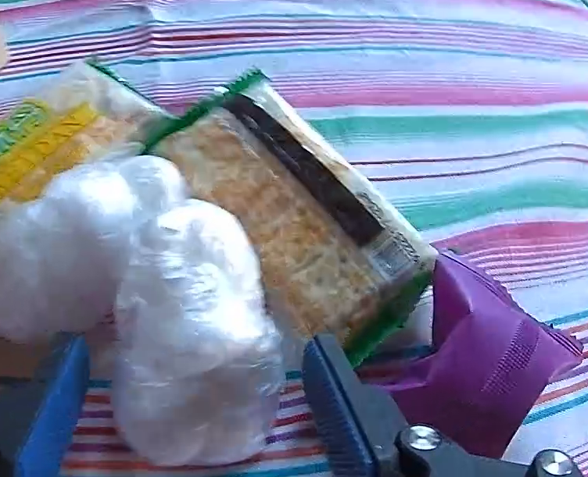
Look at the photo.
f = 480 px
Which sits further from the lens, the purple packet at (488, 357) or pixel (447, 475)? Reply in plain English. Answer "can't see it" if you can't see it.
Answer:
I think the purple packet at (488, 357).
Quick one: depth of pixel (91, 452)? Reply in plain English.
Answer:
Depth: 4.6in.
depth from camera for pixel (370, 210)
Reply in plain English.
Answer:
Close to 5.6in.
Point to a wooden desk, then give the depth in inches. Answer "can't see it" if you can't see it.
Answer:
can't see it
